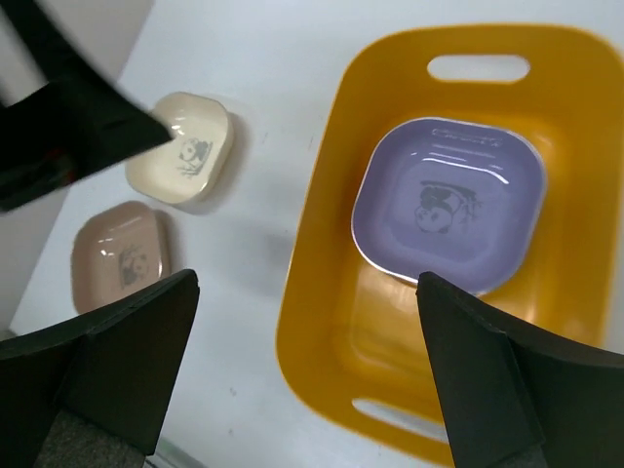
Please report the left/right offset of the lavender panda-print plate @ column 451, row 194 from the gripper.
Answer:
Measured left/right from the fingertips, the lavender panda-print plate @ column 451, row 194 sits 5 inches to the right.
What is the projected distance from the fingertips to the lavender panda-print plate @ column 451, row 194 along the approach direction?
Answer:
Measured along the approach axis, the fingertips are short of the lavender panda-print plate @ column 451, row 194 by 7 inches.
